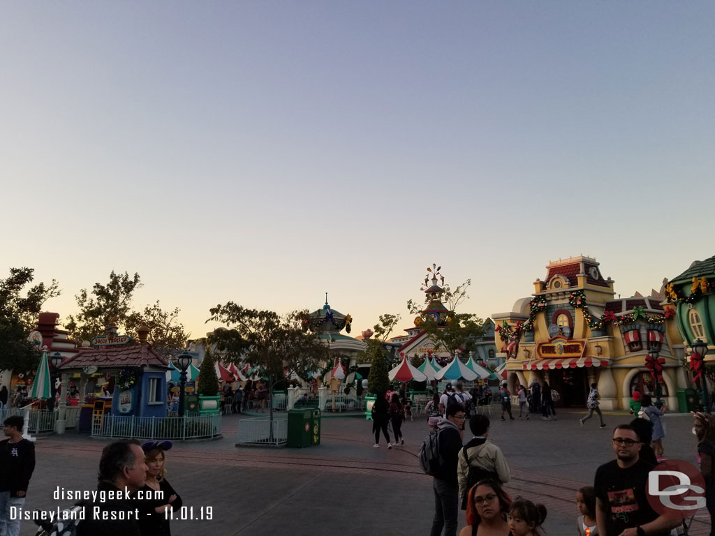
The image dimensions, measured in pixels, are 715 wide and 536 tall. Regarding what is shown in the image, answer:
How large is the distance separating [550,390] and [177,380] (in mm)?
25144

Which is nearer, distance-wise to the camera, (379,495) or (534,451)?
(379,495)

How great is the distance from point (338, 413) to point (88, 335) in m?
22.0

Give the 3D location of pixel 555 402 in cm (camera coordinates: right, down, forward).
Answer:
(1256, 853, 3294)

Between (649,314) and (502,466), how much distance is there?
28328 mm

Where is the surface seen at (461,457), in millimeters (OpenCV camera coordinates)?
(982, 1795, 4914)

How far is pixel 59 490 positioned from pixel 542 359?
1129 inches

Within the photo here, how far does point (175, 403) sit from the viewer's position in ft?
84.0

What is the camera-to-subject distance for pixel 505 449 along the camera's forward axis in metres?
13.9

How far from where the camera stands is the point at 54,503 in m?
8.12

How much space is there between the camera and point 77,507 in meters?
3.03

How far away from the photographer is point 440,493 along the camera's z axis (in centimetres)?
534

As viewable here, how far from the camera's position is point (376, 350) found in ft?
90.6

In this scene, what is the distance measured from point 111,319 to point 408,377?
2345cm

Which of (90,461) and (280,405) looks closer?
(90,461)

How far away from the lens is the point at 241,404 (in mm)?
30312

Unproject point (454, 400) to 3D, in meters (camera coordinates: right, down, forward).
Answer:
(1.05, 1.43, 5.62)

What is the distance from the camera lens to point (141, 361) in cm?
1798

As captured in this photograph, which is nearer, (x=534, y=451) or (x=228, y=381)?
(x=534, y=451)

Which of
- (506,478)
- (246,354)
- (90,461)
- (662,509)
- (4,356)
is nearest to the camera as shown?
(662,509)

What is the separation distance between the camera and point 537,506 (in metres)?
3.40

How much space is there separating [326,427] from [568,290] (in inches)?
729

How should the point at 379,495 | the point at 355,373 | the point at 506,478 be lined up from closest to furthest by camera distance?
the point at 506,478 < the point at 379,495 < the point at 355,373
